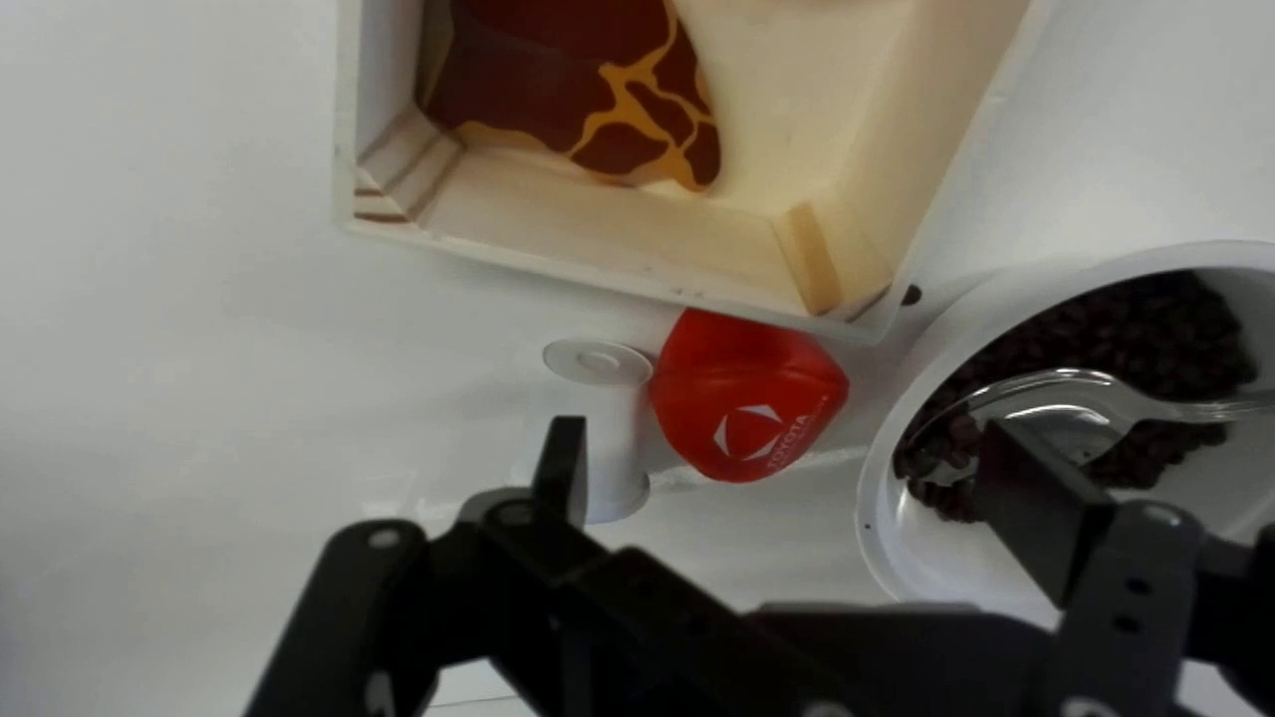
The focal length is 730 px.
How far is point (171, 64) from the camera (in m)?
0.196
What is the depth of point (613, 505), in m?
0.233
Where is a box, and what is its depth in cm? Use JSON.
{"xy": [603, 213], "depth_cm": 19.8}
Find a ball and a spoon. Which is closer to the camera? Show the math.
Ball: at (744, 398), depth ≈ 21.1 cm
Spoon: at (1105, 398), depth ≈ 24.2 cm
Depths: 21.1 < 24.2
Closer: ball
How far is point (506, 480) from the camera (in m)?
0.285
